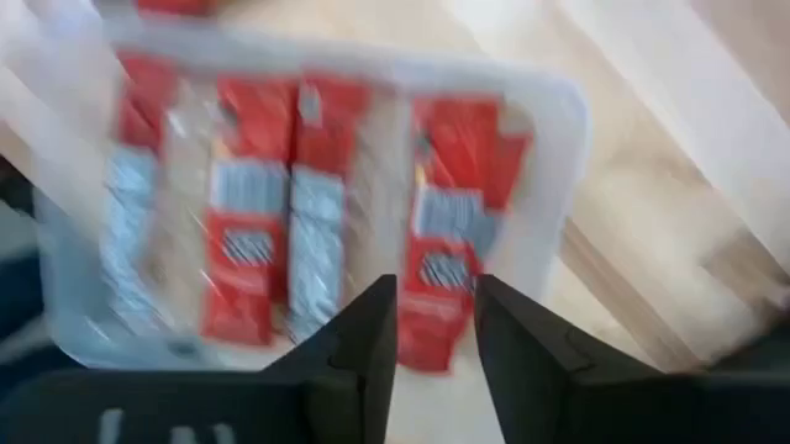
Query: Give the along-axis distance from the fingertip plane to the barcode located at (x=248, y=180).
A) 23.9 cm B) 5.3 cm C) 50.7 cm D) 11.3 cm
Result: D)
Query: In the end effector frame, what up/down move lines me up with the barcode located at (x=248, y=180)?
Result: Up: 0.2 cm.
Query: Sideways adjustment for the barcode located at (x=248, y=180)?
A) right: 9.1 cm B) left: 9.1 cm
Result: B)
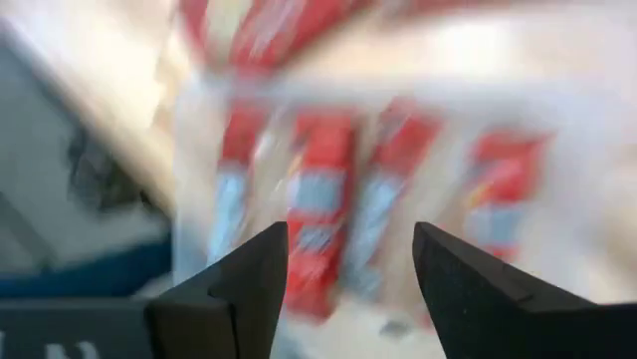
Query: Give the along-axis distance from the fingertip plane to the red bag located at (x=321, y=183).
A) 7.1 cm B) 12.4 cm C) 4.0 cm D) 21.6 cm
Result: B)
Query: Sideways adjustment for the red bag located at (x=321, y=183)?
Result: Left: 1.0 cm.
